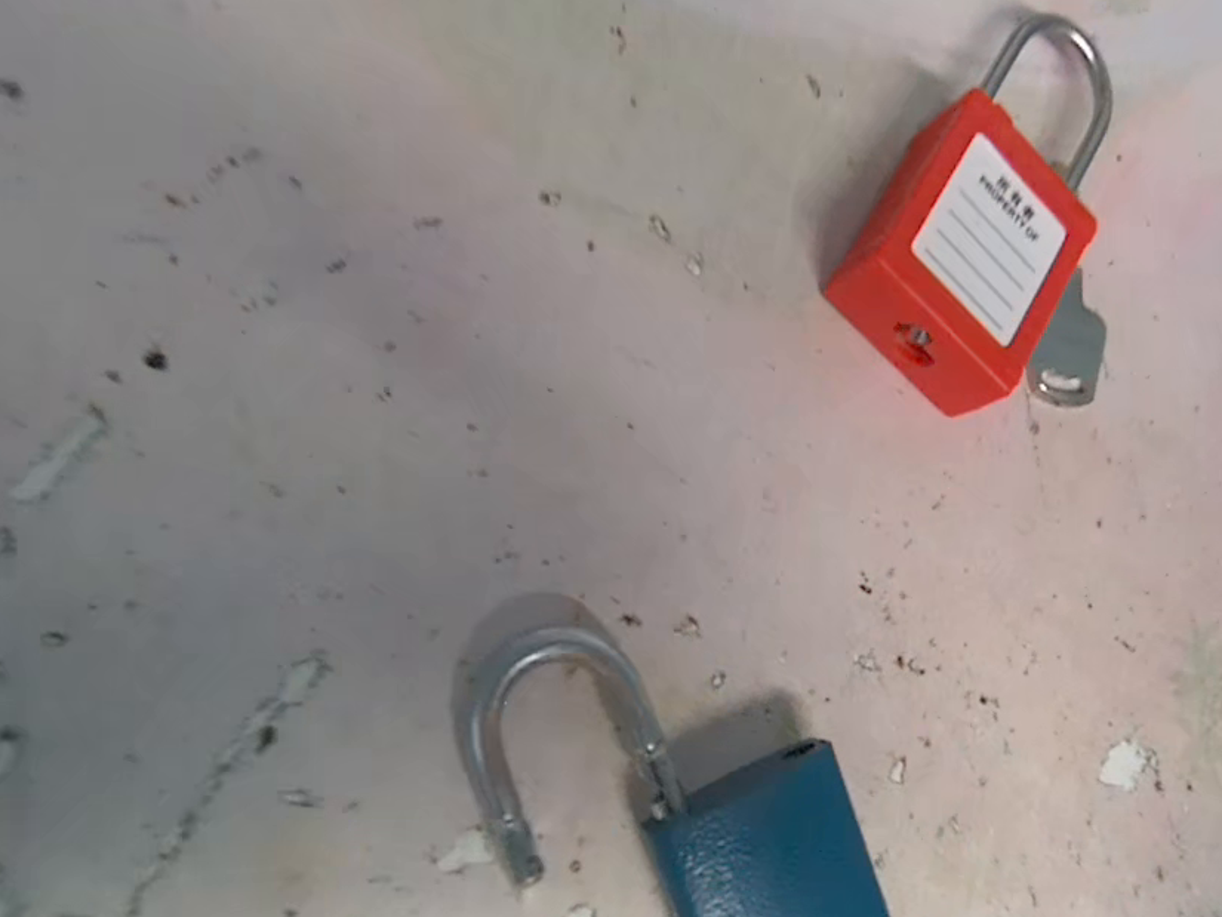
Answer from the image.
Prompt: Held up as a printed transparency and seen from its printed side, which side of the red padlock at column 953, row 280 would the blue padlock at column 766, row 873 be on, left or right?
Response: Left

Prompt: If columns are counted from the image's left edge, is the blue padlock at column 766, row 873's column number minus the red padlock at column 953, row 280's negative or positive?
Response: Negative

